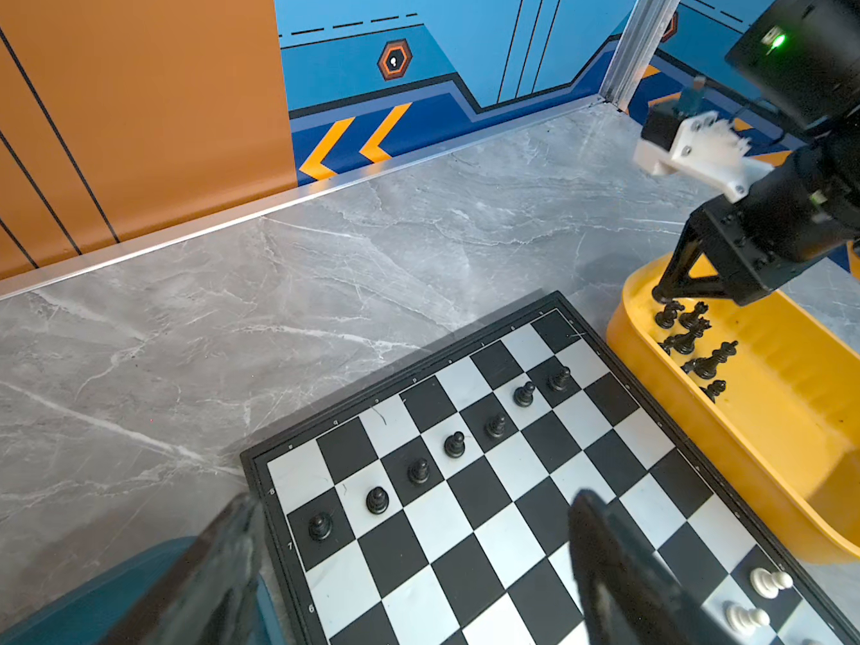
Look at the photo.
<question>Nudging the white pawn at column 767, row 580 sideways with fingers on its left side in the camera's view: toward the gripper or away from the gripper?</question>
<answer>away from the gripper</answer>
<question>Would you agree or disagree that, from the camera's view, the white pawn is not on the gripper's left?</question>
<answer>agree</answer>
